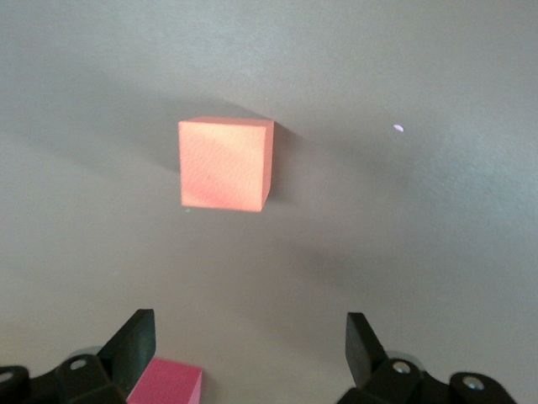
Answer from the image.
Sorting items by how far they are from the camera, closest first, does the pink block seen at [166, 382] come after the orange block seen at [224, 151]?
yes

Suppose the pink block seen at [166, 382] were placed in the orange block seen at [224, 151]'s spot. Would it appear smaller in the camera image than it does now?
no

